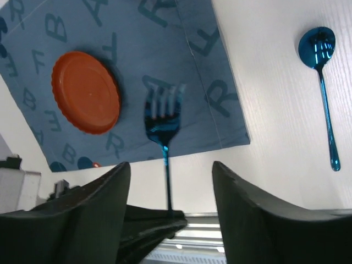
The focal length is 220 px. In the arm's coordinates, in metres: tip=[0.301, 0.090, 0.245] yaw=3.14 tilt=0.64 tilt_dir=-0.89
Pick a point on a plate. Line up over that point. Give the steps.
Plate: pixel (85, 92)
Going straight down, the gripper lands at: (233, 97)
Gap right in the image ≈ -0.311 m
Gap up in the image ≈ -0.021 m, ignoring height (the point only appears above the landing spot because of the viewpoint)
Image right, in the arm's axes = (cos(yaw), sin(yaw)) = (cos(3.14), sin(3.14)) = (-1.000, 0.002)
Image up, in the arm's axes = (-sin(yaw), cos(yaw)) = (-0.002, -1.000)
Move = gap right × image right + gap up × image up = -0.311 × (-1.000, 0.002) + (-0.021) × (-0.002, -1.000) = (0.311, 0.020) m
New position = tip + move = (0.301, 0.090) + (0.311, 0.020) = (0.612, 0.110) m
Distance to move = √(0.311² + 0.020²) = 0.312 m
Already lined up (within 0.02 m)? 0.312 ≥ 0.02, so no
